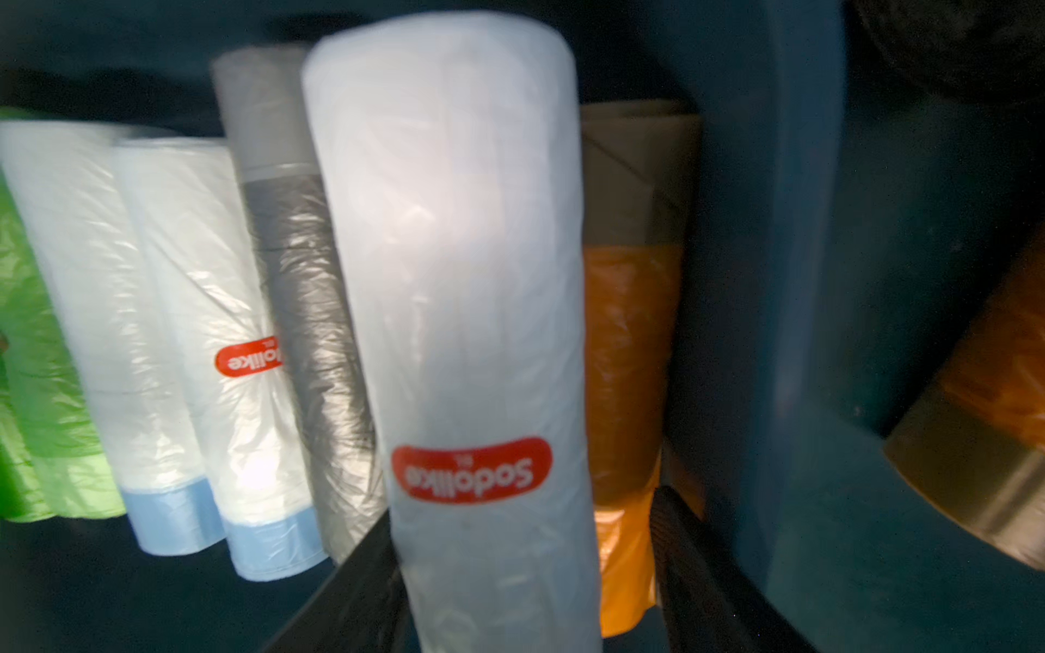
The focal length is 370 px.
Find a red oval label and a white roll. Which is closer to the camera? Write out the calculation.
Red oval label: pixel (506, 470), depth ≈ 6.1 cm
White roll: pixel (176, 178), depth ≈ 10.3 cm
Compare the depths: 6.1 < 10.3
Closer to the camera: red oval label
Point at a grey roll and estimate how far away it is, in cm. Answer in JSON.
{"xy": [256, 75], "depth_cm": 9.3}
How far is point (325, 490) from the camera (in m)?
0.121
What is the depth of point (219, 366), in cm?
11.5
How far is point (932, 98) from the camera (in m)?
0.105
